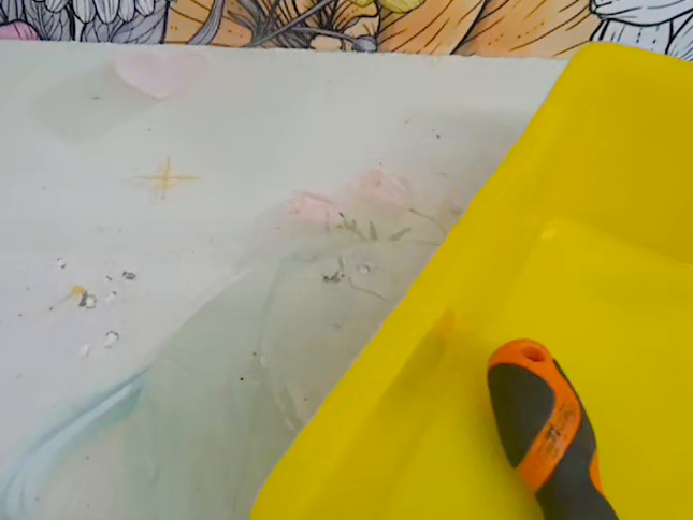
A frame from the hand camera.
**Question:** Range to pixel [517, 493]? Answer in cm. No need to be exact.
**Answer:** ~23 centimetres.

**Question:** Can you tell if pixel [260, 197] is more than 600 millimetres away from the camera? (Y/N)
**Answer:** N.

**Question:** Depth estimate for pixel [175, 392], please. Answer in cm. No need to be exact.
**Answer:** ~24 centimetres.

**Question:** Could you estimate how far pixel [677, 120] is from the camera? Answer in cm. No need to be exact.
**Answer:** ~29 centimetres.

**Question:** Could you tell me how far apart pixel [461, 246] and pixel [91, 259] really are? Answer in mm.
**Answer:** ~161 millimetres.

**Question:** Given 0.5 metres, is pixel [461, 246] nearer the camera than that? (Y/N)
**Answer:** Y.

